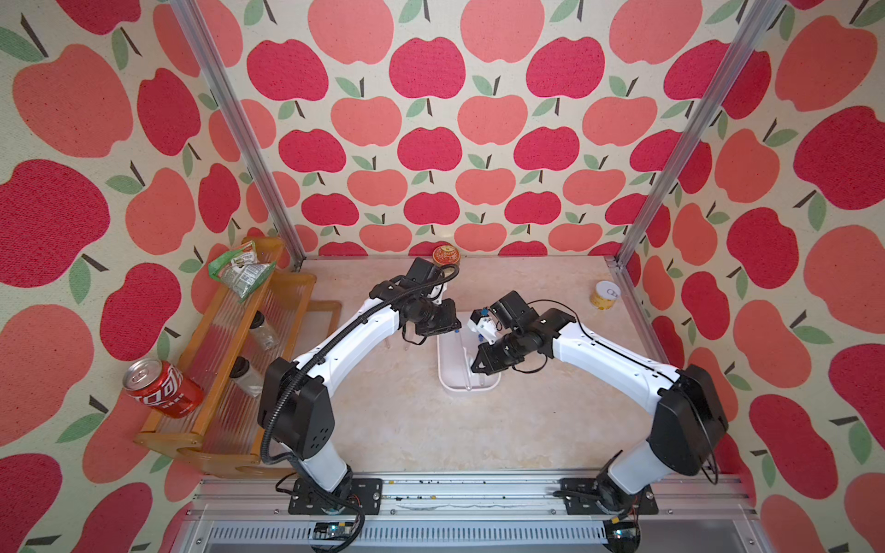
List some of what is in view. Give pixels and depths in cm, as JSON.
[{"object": "yellow white can", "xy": [605, 294], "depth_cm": 105.3}]
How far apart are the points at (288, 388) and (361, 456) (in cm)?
46.4
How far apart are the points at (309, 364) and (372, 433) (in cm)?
45.6
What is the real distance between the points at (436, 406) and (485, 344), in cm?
26.8
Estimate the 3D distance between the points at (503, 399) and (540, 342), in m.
0.365
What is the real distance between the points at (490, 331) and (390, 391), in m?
0.345
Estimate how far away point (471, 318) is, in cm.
79.0
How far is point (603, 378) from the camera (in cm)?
53.5
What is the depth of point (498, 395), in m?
0.904
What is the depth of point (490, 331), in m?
0.766
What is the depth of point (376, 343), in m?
0.562
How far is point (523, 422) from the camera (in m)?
0.863
